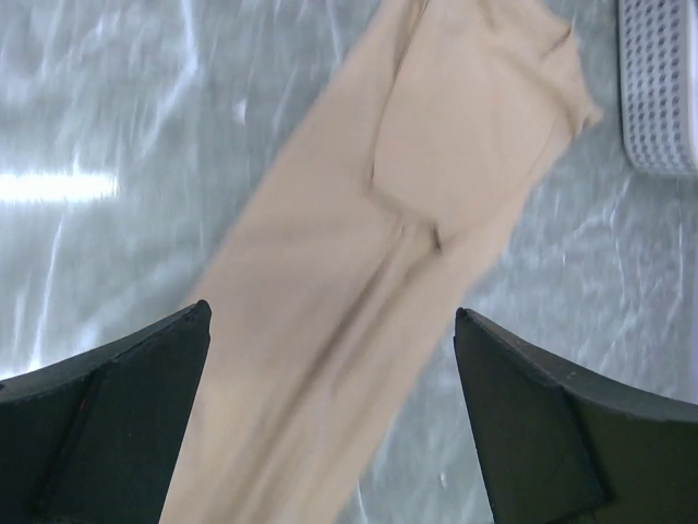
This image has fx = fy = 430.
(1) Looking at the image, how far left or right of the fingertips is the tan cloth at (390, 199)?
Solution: Right: 4 centimeters.
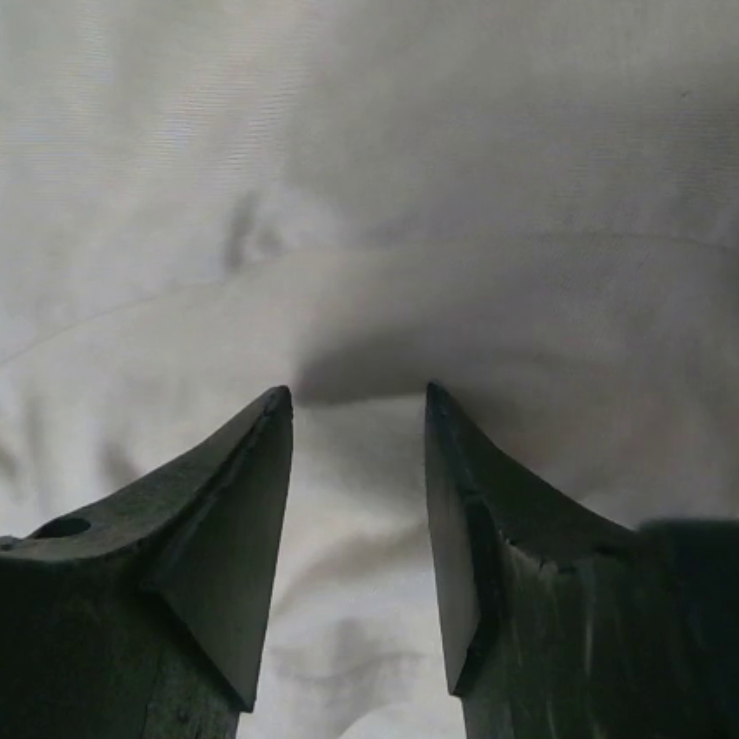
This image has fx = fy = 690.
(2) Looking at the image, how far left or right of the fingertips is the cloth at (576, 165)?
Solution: Right: 4 centimeters.
